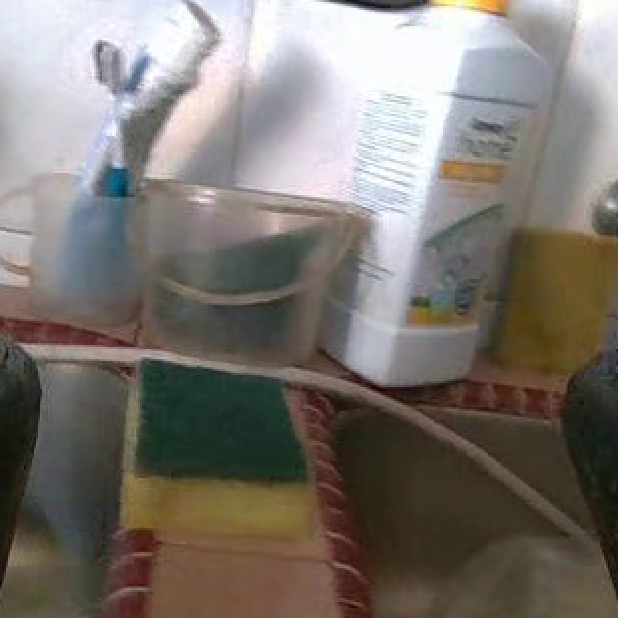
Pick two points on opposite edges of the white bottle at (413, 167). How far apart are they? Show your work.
True size ≈ 8.3 cm
Opposite edges: (357, 152), (506, 192)
Size in pixels = √((506 − 357)² + (192 − 152)²) = 154 px
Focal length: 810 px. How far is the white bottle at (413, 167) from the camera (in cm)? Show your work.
Distance = focal length × true size / size in pixels = 810 × 8.3 / 154 = 43.7 cm
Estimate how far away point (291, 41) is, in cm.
48.8
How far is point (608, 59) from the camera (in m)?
0.493
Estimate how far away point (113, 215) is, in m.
0.458
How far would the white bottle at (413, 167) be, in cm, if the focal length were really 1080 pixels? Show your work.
Distance = focal length × true size / size in pixels = 1080 × 8.3 / 154 = 58.2 cm
